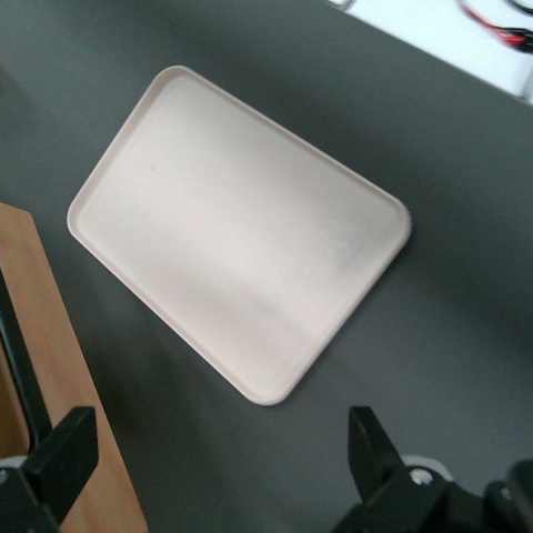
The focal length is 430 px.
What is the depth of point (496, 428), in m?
0.406
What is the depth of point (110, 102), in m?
0.597
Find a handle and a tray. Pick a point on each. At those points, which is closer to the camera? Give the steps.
Handle: at (7, 324), depth ≈ 27.8 cm
Tray: at (240, 233), depth ≈ 51.3 cm
Compare the depths: 27.8 < 51.3
Closer: handle
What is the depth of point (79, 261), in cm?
58.5
